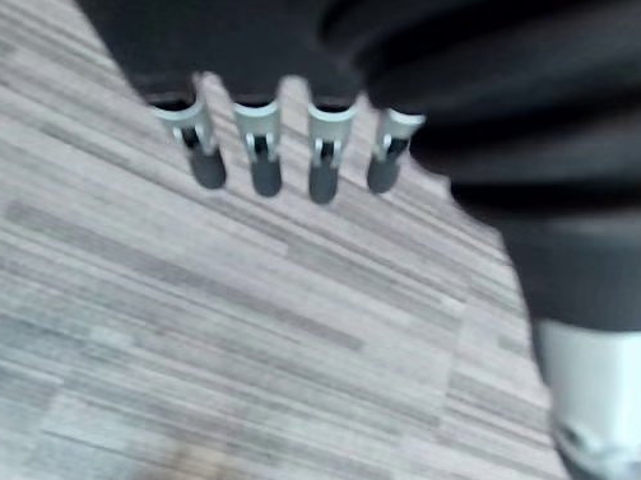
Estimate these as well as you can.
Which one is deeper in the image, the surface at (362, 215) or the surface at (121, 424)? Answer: the surface at (362, 215)
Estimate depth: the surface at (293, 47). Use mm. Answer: about 71mm
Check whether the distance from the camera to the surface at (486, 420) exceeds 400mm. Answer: yes
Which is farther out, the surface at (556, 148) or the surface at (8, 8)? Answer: the surface at (8, 8)
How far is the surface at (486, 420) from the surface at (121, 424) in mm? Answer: about 599mm
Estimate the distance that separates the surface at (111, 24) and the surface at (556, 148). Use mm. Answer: about 81mm
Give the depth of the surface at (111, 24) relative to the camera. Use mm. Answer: about 62mm
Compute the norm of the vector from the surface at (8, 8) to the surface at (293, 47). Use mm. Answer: about 740mm
